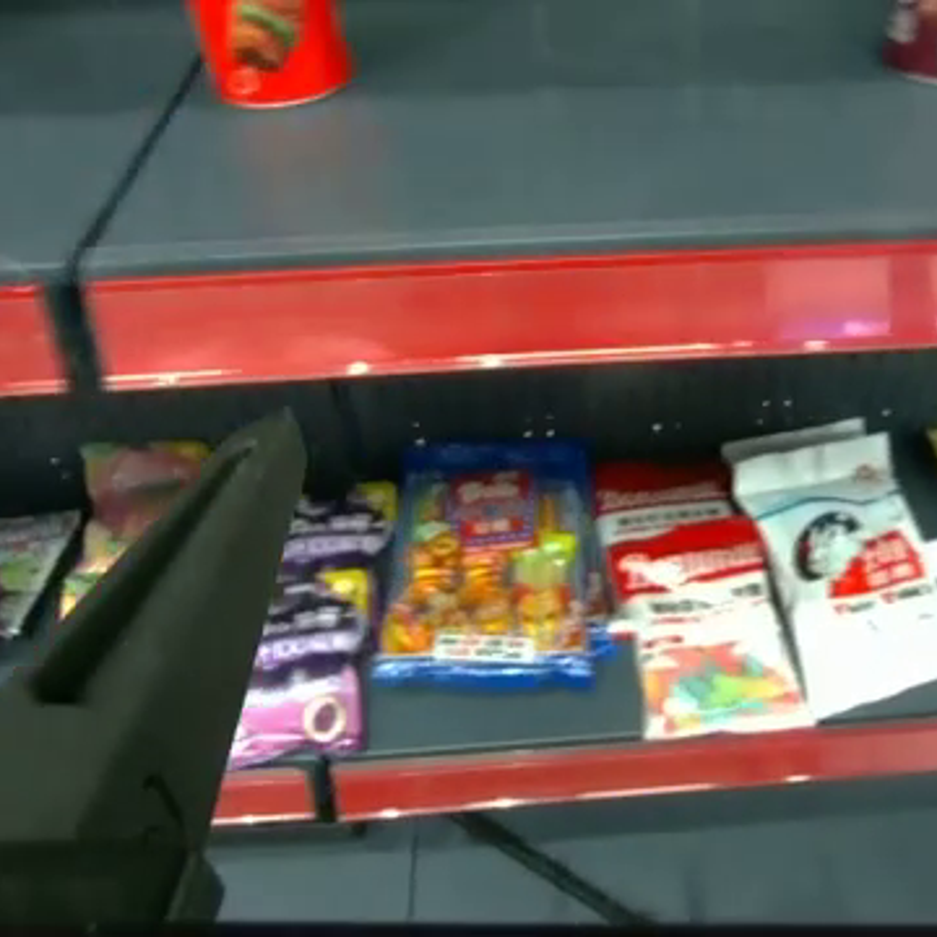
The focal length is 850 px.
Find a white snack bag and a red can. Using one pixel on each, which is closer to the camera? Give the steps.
White snack bag: at (855, 563), depth ≈ 66.5 cm
Red can: at (277, 53), depth ≈ 38.8 cm
Depths: 38.8 < 66.5
Closer: red can
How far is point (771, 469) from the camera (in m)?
0.70
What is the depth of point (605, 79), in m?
0.42
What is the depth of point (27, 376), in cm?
31.9
